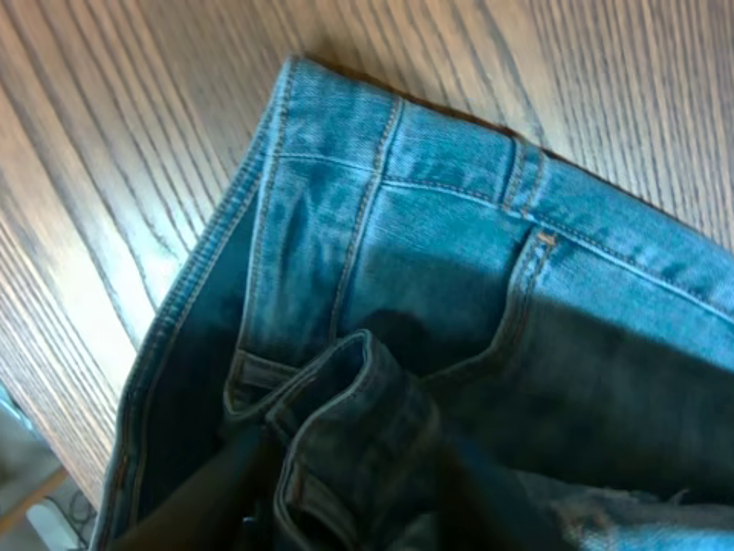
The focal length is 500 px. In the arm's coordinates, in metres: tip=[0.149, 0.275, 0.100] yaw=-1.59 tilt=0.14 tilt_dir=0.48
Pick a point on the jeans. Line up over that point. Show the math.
Jeans: pixel (433, 296)
Going straight down, the gripper lands at: (372, 284)
Gap right in the picture ≈ 0.023 m
Gap up in the picture ≈ -0.005 m
Picture right, in the arm's axes = (cos(yaw), sin(yaw)) = (cos(-1.59), sin(-1.59)) = (-0.019, -1.000)
Picture up, in the arm's axes = (-sin(yaw), cos(yaw)) = (1.000, -0.019)
Move = gap right × picture right + gap up × picture up = 0.023 × (-0.019, -1.000) + (-0.005) × (1.000, -0.019) = (-0.005, -0.023) m
Goal = tip + move = (0.149, 0.275) + (-0.005, -0.023) = (0.144, 0.252) m
Distance to move = √((-0.005)² + (-0.023)²) = 0.024 m
Lined up before moving (within 0.02 m)? 0.024 ≥ 0.02, so no
